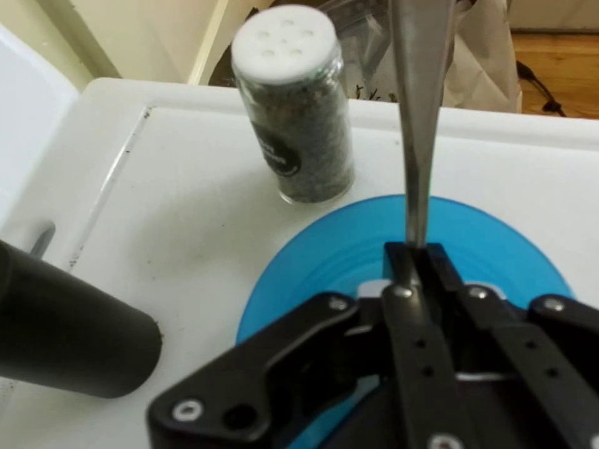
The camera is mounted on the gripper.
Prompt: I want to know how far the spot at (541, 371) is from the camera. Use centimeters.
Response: Around 8.6 cm.

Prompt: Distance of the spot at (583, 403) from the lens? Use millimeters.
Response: Around 74 mm.

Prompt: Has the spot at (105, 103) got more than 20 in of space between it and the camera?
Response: Nope.

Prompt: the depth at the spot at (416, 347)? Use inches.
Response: Around 3.7 in.

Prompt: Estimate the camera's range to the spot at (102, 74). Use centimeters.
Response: Around 46.2 cm.

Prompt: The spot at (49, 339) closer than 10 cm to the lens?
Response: Nope.

